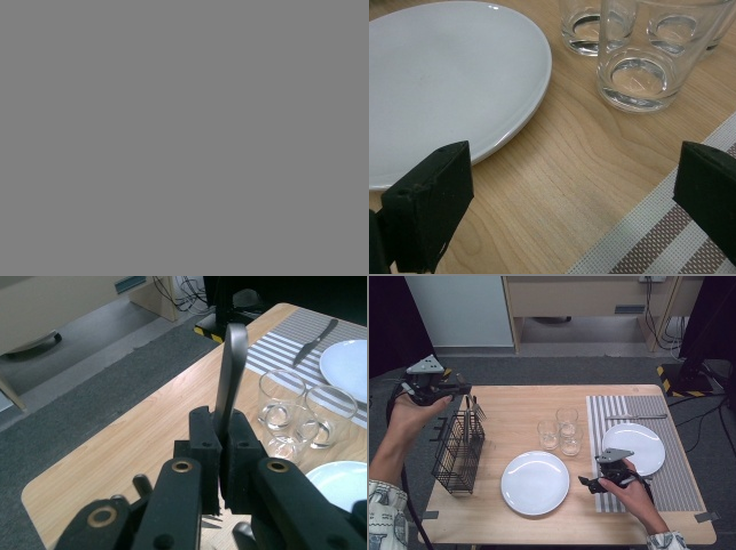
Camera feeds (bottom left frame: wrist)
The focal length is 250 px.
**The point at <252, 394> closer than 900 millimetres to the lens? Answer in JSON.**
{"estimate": true}

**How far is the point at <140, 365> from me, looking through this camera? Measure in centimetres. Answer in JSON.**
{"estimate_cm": 154.3}

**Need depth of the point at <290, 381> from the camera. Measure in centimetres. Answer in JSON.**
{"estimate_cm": 41.9}

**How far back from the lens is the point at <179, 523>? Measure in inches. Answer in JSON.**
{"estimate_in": 2.1}

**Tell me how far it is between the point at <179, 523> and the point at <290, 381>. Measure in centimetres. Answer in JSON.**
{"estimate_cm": 41.7}

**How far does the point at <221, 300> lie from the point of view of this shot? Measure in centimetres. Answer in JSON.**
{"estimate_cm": 156.5}

